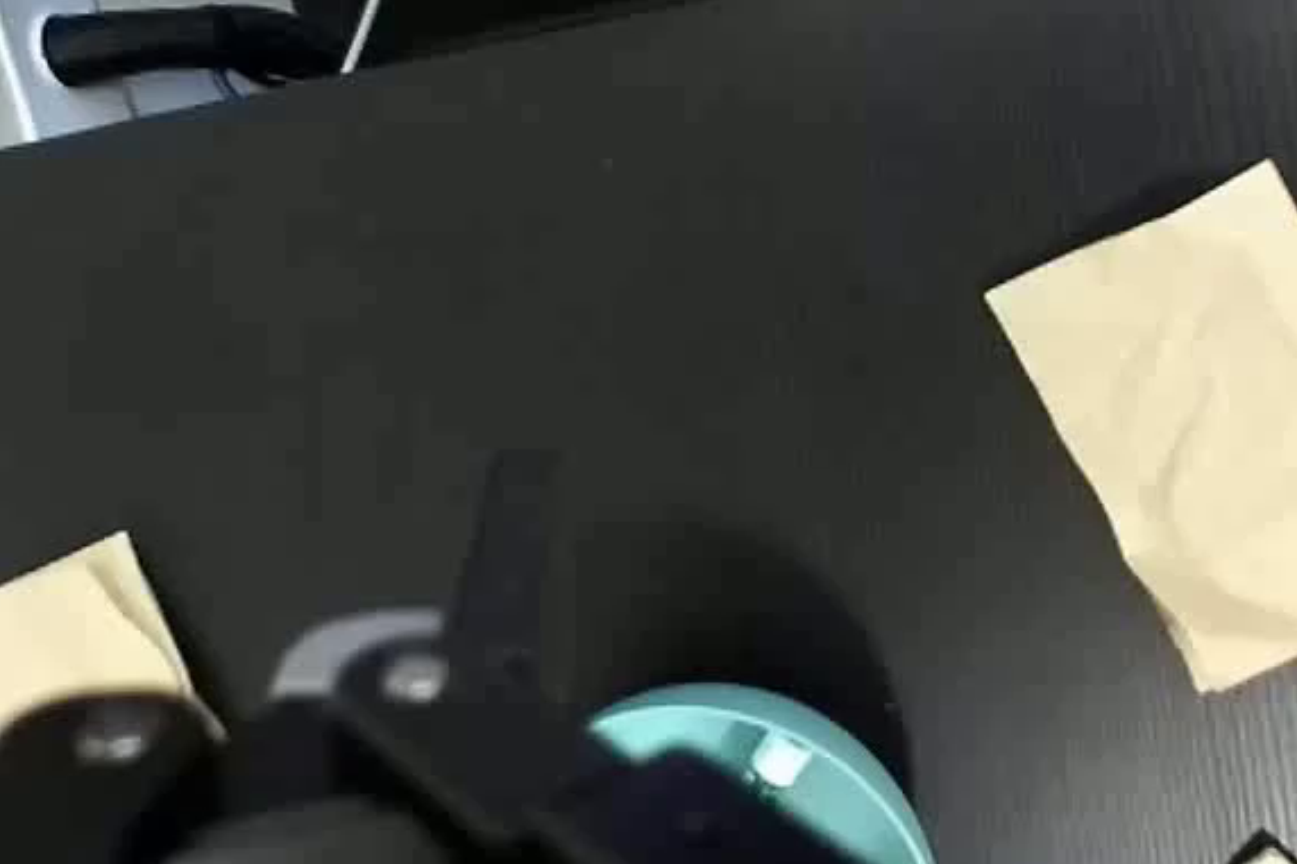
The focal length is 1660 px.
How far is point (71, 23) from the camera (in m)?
1.089
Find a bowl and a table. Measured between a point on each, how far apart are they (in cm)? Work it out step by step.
Bowl: pixel (865, 806), depth ≈ 63.0 cm
Table: pixel (325, 295), depth ≈ 64.3 cm
Difference across the image ≈ 28.4 cm
Depth difference = 64.3 - 63.0 = 1.3 cm
Straight-line distance = √(difference across the image² + depth difference²) = √(28.4² + 1.3²) = 28.4 cm
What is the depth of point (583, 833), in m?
0.091
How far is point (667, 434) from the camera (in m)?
0.630
